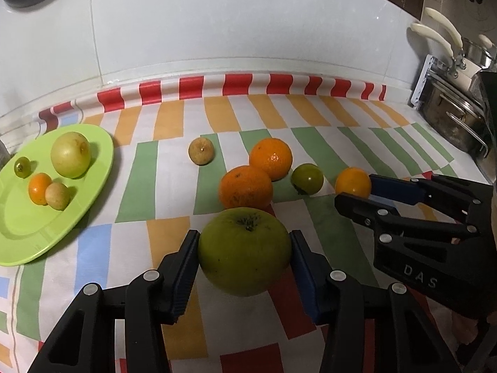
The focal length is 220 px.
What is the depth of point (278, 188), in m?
0.199
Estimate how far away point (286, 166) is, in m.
0.190
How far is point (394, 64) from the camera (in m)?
0.368
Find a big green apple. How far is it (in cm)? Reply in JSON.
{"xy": [245, 246], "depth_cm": 9.4}
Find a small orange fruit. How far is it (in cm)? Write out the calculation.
Pixel: (270, 155)
Endpoints: (255, 145), (289, 169)
Size in pixels = √((289 - 255)² + (169 - 145)²) = 42 px
True size ≈ 3.8 cm
Depth = focal length × true size / size in pixels = 220 × 3.8 / 42 = 19.9 cm
